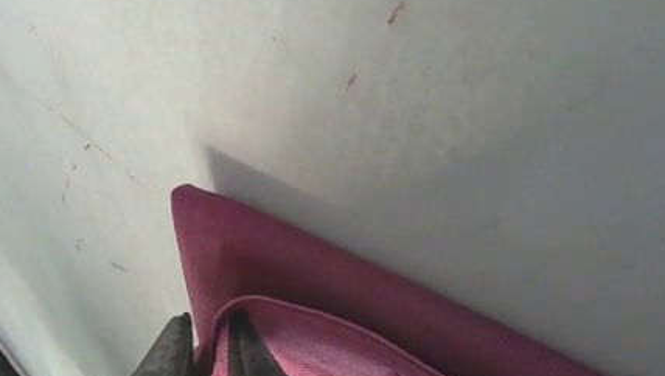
- Would you say the spot at (459,196) is behind the spot at (75,356), depth-wise, from the camera's view? (Y/N)
- N.
- Please tell me the depth of the spot at (163,275) as seen from the camera. I need it in centimetres. Roughly is fine.
- 20cm.
- distance from camera to the spot at (525,362), in centimetres? Roughly is fine.
- 10cm.
- Of the two, the spot at (549,100) and the spot at (364,264), which is closest to the camera?
- The spot at (549,100).
- Along the viewing direction, how far away is the spot at (527,254), in centimetres? Roughly is fine.
- 10cm.
